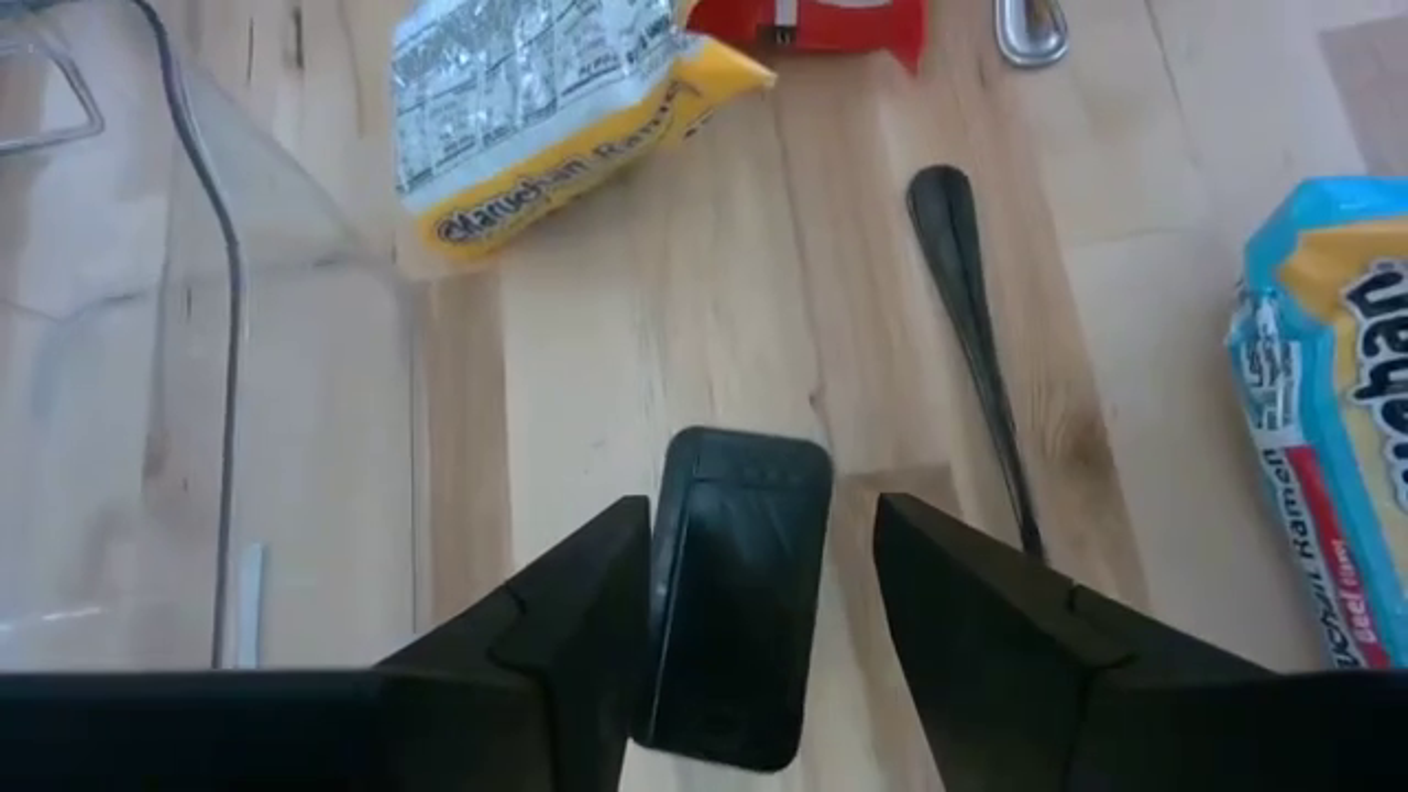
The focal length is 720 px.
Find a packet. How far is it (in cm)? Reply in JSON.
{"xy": [1316, 339], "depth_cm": 15.3}
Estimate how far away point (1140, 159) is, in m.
0.216
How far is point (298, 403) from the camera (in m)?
0.240
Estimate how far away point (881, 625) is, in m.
0.197
